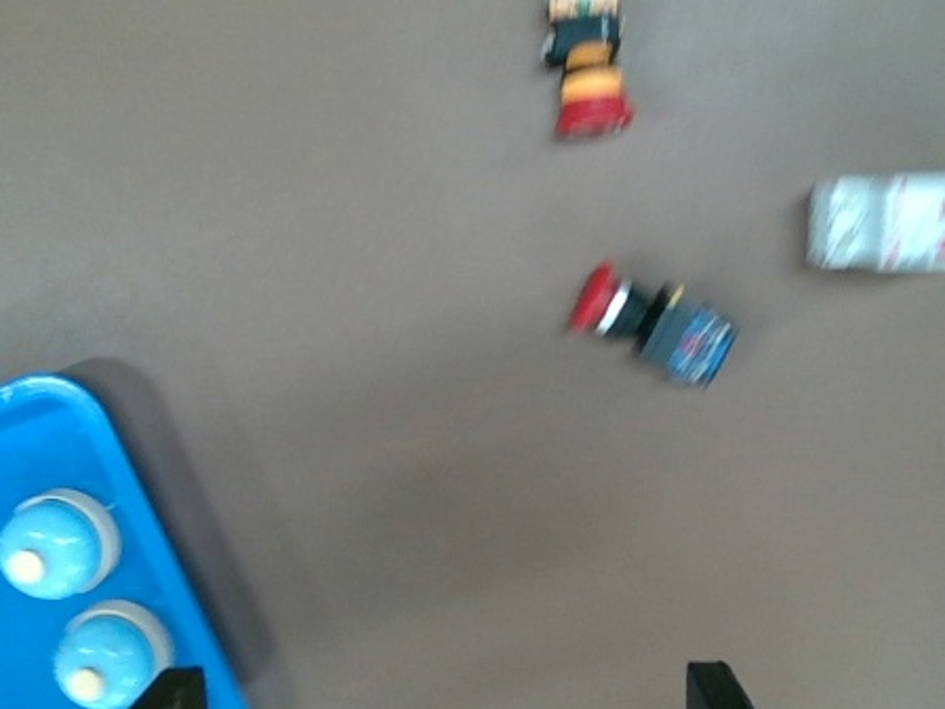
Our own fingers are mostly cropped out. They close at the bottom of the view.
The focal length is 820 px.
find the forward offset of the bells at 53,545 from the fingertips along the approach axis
About 29.0 cm.

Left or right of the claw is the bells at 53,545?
Left.

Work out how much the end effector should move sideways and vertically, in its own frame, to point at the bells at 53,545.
Left 23.9 cm; down 6.7 cm.

